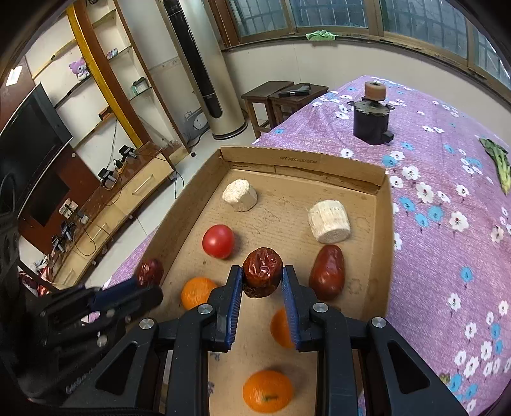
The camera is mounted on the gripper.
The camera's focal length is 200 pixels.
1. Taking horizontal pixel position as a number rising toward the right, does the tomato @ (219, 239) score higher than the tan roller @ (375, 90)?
no
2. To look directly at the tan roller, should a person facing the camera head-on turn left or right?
left
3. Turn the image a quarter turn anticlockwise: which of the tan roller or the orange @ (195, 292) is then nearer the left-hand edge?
the tan roller
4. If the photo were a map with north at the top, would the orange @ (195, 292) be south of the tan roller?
yes
